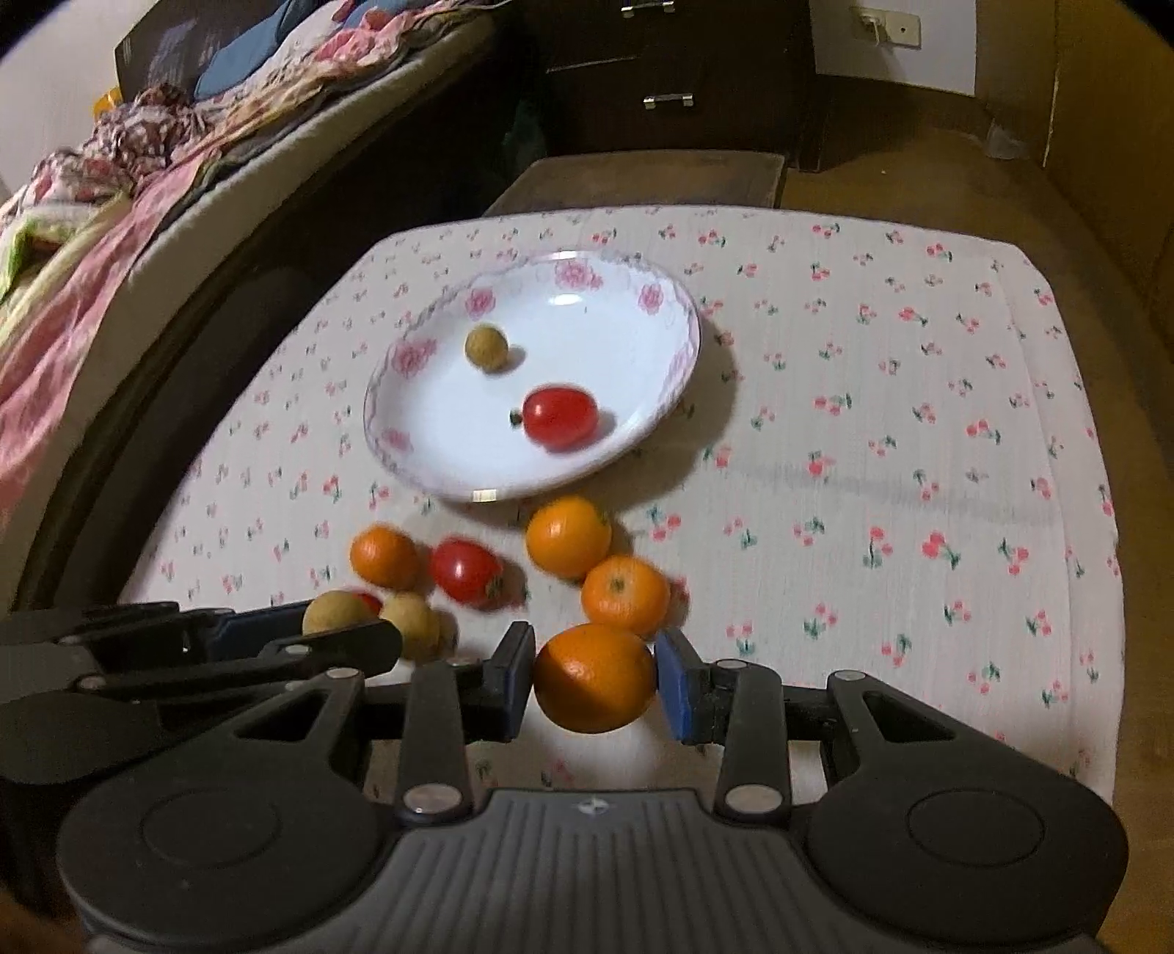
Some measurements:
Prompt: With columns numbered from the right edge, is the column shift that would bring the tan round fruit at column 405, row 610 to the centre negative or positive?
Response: negative

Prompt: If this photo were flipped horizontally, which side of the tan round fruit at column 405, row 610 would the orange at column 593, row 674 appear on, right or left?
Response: left

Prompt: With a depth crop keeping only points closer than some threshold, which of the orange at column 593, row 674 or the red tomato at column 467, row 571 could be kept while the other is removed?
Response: the orange

